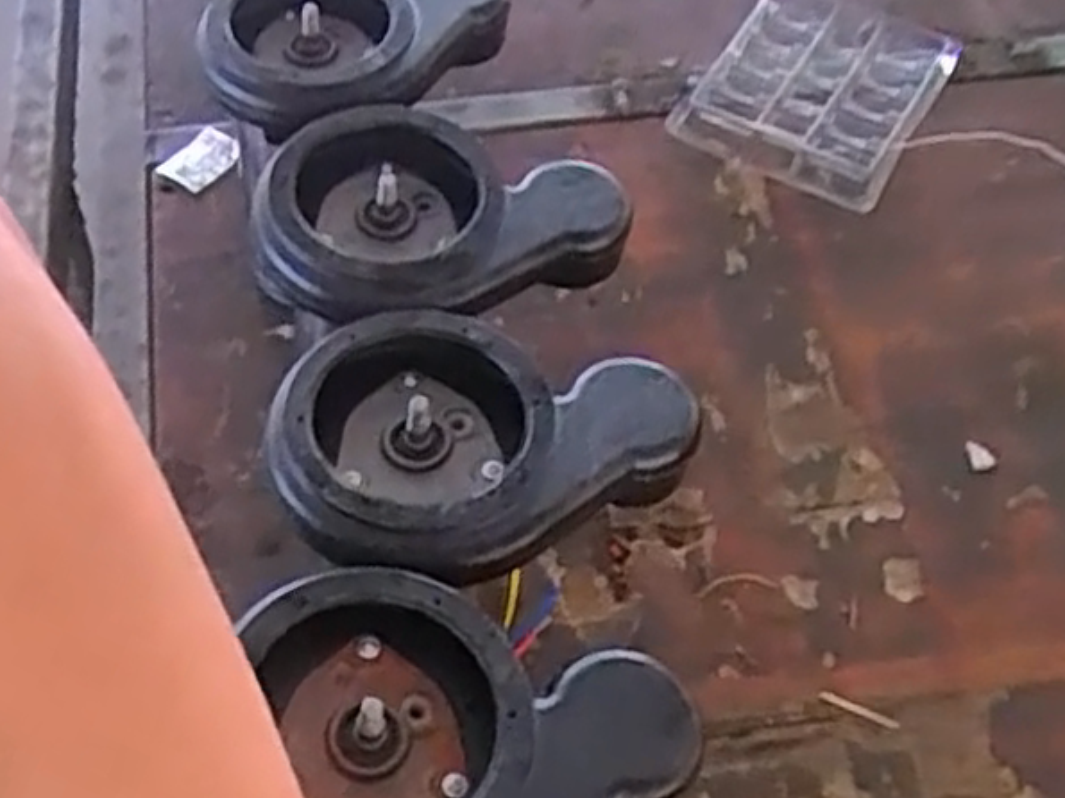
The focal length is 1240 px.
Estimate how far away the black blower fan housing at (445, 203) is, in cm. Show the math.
Edges: (249, 224), (629, 198)
Physical size ≈ 17.6 cm
Size in pixels = √((629 − 249)² + (224 − 198)²) = 381 px
Depth = focal length × physical size ÷ size in pixels = 1240 × 17.6 ÷ 381 = 57.3 cm
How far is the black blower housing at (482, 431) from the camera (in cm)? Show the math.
Edges: (270, 404), (672, 490)
Physical size ≈ 16.4 cm
Size in pixels = √((672 − 270)² + (490 − 404)²) = 411 px
Depth = focal length × physical size ÷ size in pixels = 1240 × 16.4 ÷ 411 = 49.5 cm
